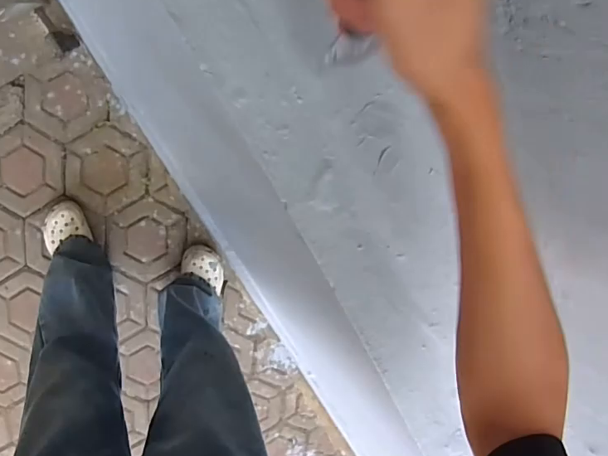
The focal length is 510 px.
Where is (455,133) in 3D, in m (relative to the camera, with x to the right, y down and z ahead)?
(0.075, -0.046, 0.240)

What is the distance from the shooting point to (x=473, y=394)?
1.016 ft

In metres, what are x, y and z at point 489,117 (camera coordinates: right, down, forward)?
(0.091, -0.054, 0.233)

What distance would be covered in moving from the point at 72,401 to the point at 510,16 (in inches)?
26.29

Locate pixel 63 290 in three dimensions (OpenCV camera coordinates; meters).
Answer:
(-0.482, 0.125, 0.941)

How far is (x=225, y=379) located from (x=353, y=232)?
399 mm

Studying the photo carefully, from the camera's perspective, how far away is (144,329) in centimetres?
123.0

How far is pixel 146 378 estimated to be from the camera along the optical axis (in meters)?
1.267

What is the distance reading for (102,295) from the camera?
949 mm

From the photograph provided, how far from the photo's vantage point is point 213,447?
1.923 feet

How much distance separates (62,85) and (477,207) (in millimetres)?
1031

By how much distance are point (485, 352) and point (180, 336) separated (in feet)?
2.374

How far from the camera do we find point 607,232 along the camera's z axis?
1.030 ft

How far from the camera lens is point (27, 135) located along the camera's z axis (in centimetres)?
102.6

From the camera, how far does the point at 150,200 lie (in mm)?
1169

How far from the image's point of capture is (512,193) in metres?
0.260
